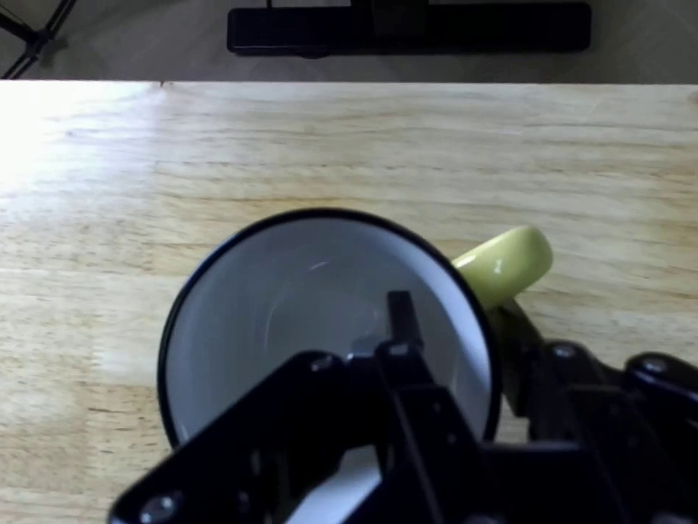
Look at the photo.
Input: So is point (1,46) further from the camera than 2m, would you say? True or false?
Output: false
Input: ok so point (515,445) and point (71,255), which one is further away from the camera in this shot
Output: point (71,255)
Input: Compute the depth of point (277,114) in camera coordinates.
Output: 0.237m
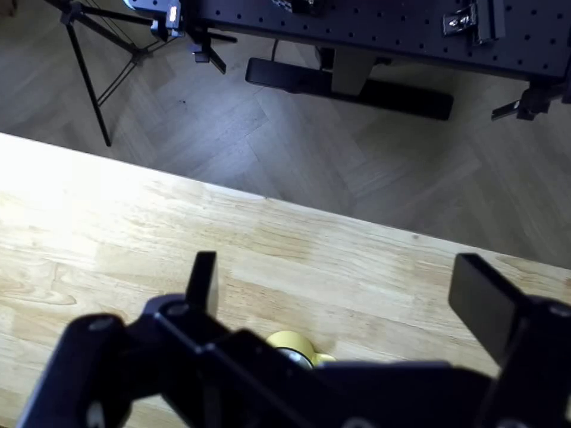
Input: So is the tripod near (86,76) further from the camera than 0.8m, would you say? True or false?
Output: true
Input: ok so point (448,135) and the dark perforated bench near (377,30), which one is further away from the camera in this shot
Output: point (448,135)
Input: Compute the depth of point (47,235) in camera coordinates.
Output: 0.710m
